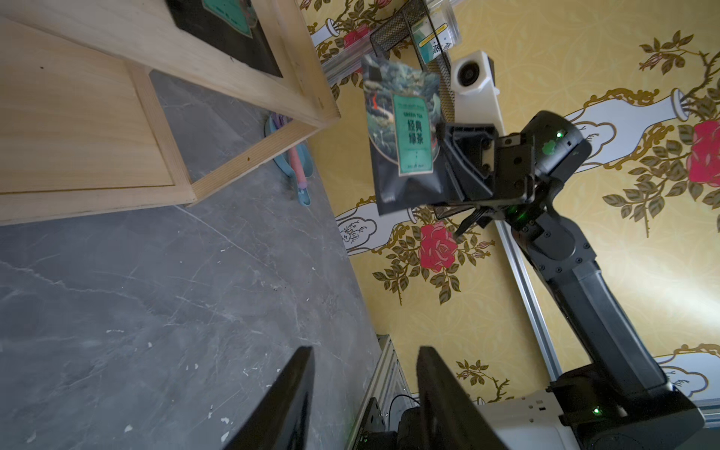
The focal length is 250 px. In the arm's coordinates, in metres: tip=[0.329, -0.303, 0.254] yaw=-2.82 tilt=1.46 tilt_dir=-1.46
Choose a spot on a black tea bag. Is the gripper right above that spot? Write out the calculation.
Black tea bag: at (405, 132)
Going straight down, the gripper lands at: (41, 436)
Error right in the picture ≈ -0.015 m, ignoring height (the point only appears right of the landing spot because of the viewpoint)
Error up in the picture ≈ 0.121 m
Picture right, in the arm's axes = (cos(yaw), sin(yaw)) = (cos(-2.82), sin(-2.82)) = (-0.949, -0.316)
Picture up, in the arm's axes = (-sin(yaw), cos(yaw)) = (0.316, -0.949)
Move = error right · picture right + error up · picture up = -0.015 · (-0.949, -0.316) + 0.121 · (0.316, -0.949) = (0.052, -0.110) m
Goal = tip + move = (0.329, -0.303) + (0.052, -0.110) = (0.381, -0.413) m
Length of the move = √(0.052² + (-0.110)²) = 0.122 m
Lined up (within 0.02 m)? 0.122 ≥ 0.02, so no
